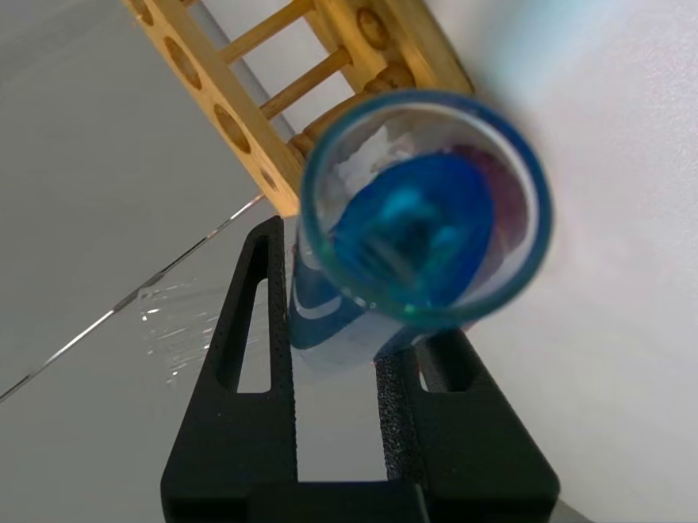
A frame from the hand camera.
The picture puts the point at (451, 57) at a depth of 20.9 cm.
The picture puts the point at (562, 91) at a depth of 18.5 cm.
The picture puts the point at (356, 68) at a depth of 24.1 cm.
